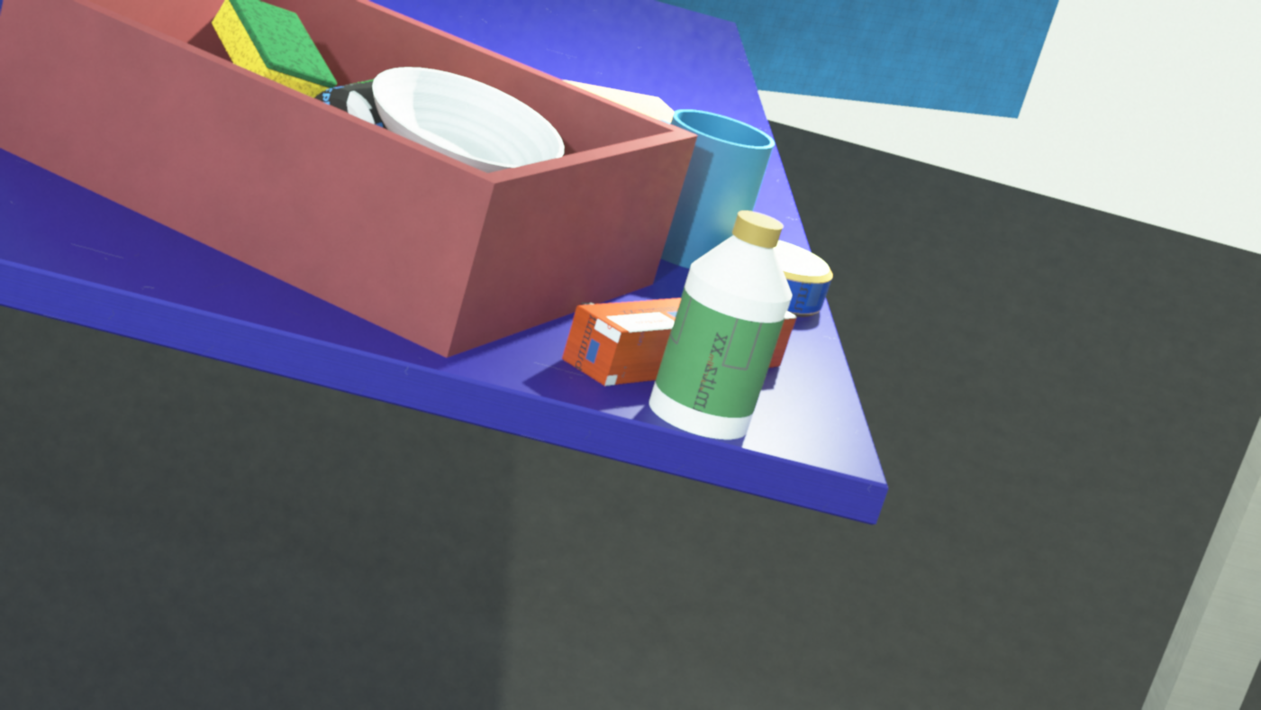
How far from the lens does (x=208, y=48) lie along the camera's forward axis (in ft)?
5.850

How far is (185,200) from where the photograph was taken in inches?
60.33

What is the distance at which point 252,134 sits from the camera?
1498mm

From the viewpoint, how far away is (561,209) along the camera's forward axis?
1526mm

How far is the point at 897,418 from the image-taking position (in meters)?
4.278

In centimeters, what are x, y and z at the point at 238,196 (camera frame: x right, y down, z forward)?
(-25.9, -10.4, 151.3)

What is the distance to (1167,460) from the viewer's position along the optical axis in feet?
14.751

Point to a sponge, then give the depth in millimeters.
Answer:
(272, 45), 1609 millimeters

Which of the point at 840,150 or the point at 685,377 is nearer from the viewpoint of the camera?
the point at 685,377

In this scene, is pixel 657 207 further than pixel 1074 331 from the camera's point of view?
No

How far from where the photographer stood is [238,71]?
1496 millimetres

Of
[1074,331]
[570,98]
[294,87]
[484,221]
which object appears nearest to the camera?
[484,221]

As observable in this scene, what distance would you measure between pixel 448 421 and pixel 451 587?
22.93 inches

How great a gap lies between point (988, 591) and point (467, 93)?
216.4 cm

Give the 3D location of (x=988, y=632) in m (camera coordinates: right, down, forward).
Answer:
(0.545, 0.423, 3.480)

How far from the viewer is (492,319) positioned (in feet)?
4.919

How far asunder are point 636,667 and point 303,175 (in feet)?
5.473

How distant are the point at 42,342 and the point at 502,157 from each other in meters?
2.029
